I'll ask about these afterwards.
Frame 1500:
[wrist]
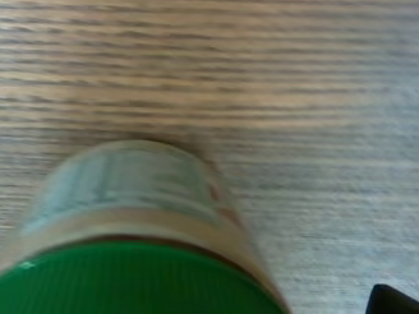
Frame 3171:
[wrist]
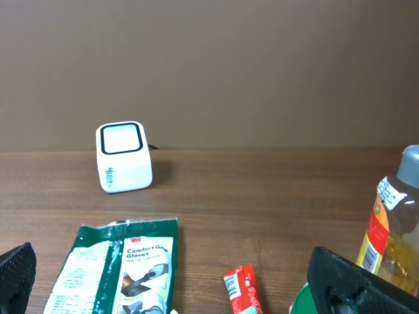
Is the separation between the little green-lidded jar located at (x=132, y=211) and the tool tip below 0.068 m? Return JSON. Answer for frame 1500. {"answer": true}
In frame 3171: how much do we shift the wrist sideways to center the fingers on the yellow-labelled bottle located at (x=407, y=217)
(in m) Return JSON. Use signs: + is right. {"right_m": 0.182}
